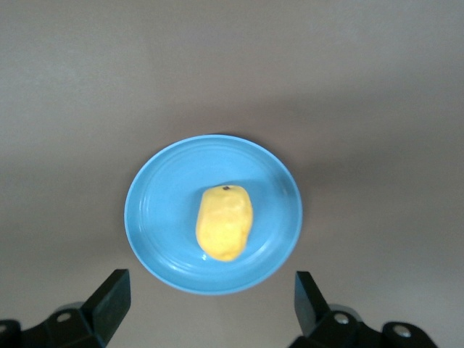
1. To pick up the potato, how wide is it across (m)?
About 0.056 metres.
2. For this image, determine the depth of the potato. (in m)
About 0.289 metres.
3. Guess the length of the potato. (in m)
About 0.084 metres.
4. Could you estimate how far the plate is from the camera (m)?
About 0.323 metres.
